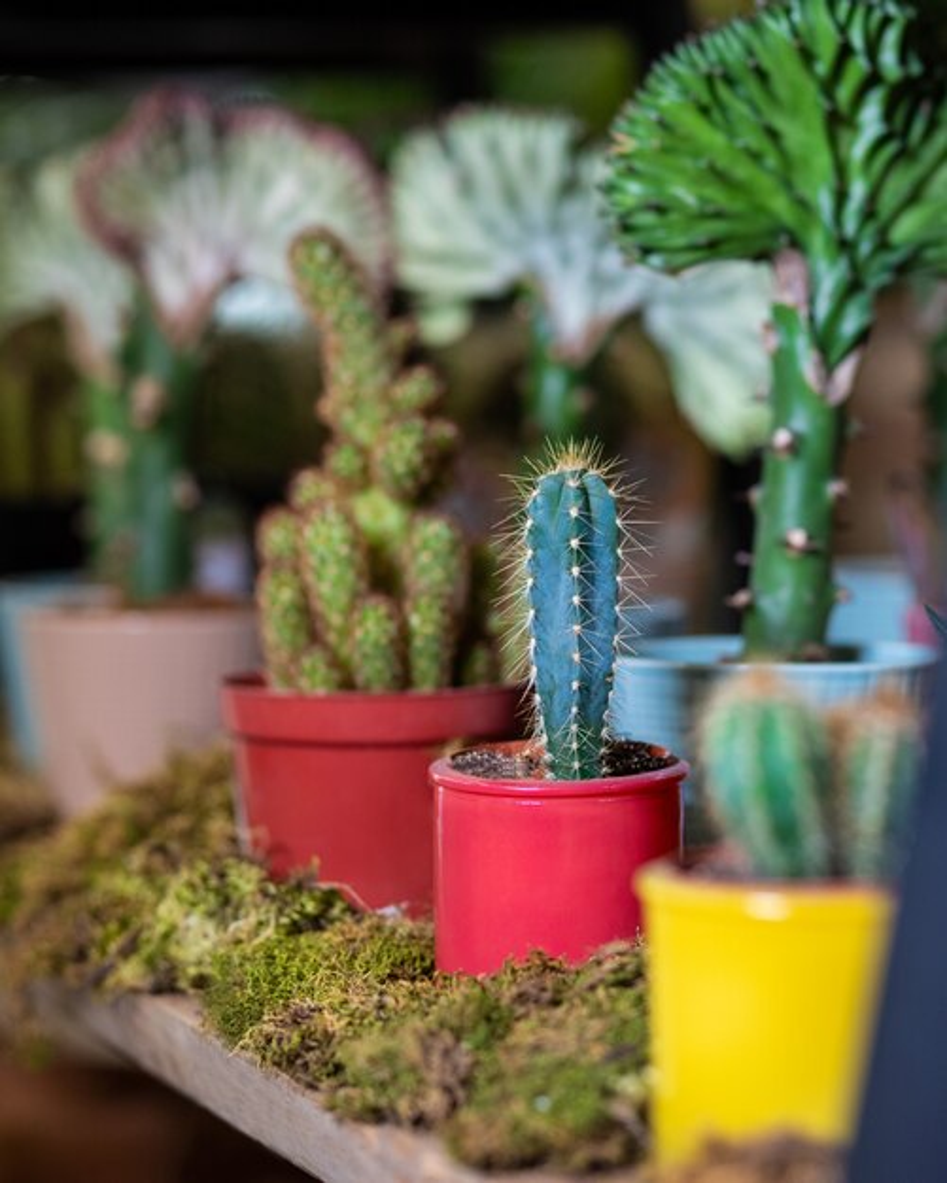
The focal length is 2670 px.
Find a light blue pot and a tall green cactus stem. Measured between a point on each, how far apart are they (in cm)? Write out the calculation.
Light blue pot: pixel (705, 662), depth: about 80.0 cm
Tall green cactus stem: pixel (371, 507), depth: about 80.1 cm
Difference in the image plane: about 11.0 cm
Depth difference = 80.1 - 80.0 = 0.1 cm
Distance = sqrt(difference in the image plane^2 + depth difference^2) = sqrt(11.0^2 + 0.1^2) = 11.0 cm
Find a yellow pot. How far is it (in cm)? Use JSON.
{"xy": [758, 1004], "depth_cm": 54.3}
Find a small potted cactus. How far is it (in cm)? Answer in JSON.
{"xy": [365, 617], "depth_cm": 75.7}
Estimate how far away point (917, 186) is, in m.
0.75
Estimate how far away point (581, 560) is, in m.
0.64
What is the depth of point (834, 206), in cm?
75.3
